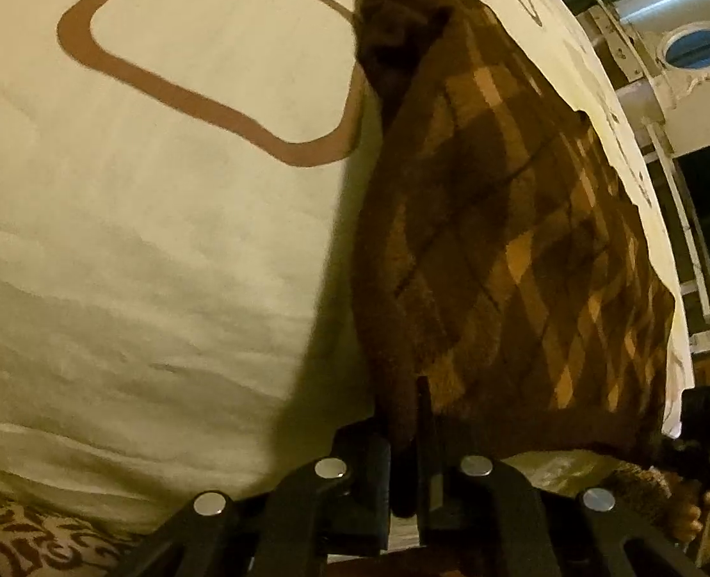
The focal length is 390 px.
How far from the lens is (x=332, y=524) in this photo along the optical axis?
0.065 meters

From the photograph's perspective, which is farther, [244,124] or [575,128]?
[575,128]

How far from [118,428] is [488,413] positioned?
11.0 centimetres

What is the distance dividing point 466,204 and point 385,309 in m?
0.057

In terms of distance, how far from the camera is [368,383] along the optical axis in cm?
10.5

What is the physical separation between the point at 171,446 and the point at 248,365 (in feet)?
0.086

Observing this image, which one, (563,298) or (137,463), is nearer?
(137,463)

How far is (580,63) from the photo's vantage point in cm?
60.9

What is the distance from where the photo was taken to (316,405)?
0.096 m

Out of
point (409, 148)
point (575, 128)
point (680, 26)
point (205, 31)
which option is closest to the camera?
point (205, 31)

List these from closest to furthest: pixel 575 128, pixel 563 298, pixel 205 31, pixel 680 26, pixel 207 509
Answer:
1. pixel 207 509
2. pixel 205 31
3. pixel 563 298
4. pixel 575 128
5. pixel 680 26

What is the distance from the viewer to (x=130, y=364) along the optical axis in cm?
6.8

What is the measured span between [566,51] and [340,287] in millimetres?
697

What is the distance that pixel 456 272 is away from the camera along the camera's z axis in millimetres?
125

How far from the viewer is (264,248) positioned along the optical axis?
3.49 inches

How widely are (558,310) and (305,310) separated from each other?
0.409 ft

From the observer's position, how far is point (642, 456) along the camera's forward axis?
0.242 metres

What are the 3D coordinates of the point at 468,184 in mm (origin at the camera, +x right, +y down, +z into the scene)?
(41, -38, 136)

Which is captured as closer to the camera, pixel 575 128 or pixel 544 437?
pixel 544 437

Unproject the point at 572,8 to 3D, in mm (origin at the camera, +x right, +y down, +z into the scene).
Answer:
(1626, -2241, 2140)

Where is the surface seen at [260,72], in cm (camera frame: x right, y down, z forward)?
(-2.9, -6.2, 9.8)

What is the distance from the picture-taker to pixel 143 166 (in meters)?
0.073

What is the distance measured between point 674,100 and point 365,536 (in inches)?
118.73
